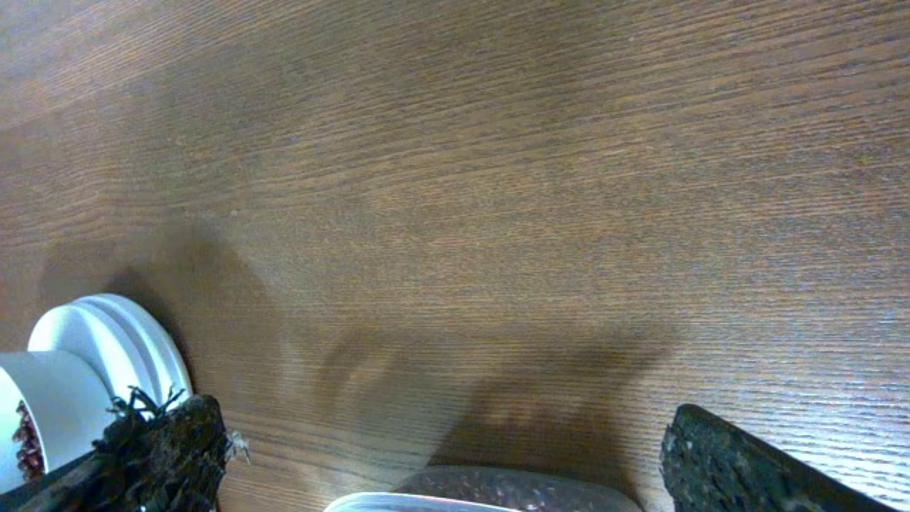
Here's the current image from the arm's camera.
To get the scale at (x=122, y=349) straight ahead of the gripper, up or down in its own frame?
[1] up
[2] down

[2] down

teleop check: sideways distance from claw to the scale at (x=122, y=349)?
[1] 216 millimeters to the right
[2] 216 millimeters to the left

[2] 216 millimeters to the left

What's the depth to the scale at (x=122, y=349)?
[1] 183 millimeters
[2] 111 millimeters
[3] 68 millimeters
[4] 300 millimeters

[4] 300 millimeters

